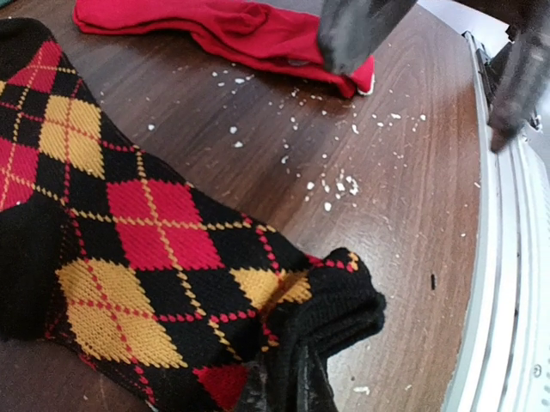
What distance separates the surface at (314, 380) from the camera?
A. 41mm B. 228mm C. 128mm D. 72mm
D.
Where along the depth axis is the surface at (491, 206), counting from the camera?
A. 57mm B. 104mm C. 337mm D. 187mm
D.
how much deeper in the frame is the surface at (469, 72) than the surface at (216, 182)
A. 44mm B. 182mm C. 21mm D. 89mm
B.
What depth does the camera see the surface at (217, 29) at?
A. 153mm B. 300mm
A.
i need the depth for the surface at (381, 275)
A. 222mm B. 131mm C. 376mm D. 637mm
B.
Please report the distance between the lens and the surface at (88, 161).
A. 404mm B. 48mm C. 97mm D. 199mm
C.
